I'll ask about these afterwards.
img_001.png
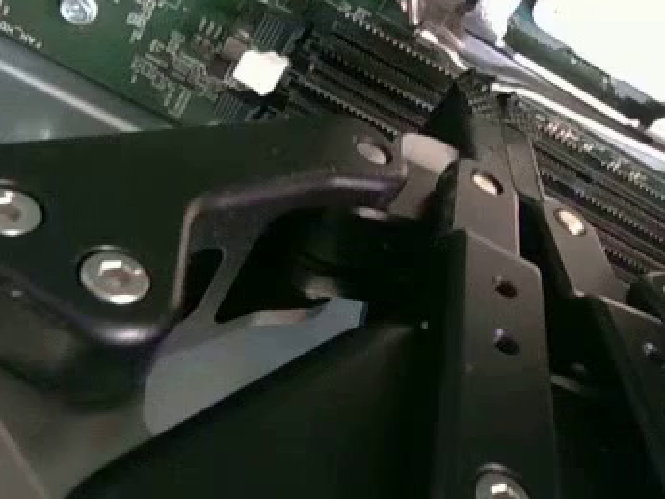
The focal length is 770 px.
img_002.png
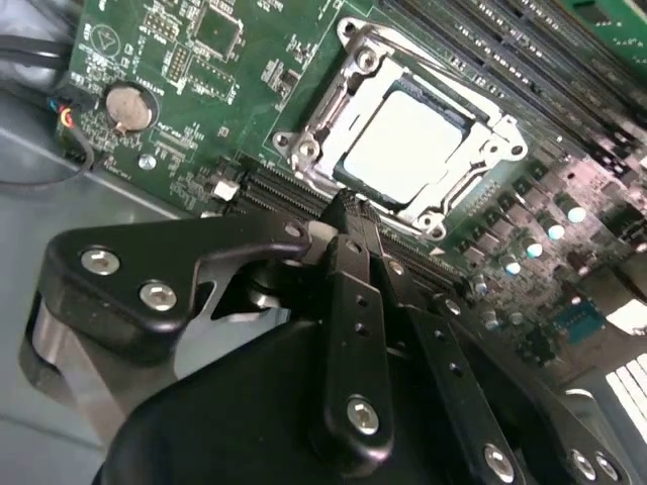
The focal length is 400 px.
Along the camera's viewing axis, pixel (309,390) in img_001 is 76 mm out.
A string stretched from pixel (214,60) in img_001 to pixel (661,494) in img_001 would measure 134 mm.
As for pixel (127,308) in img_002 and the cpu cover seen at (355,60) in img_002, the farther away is the cpu cover seen at (355,60) in img_002.
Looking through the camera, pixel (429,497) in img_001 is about 63 mm away.
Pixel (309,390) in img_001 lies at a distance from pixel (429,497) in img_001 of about 18 mm.
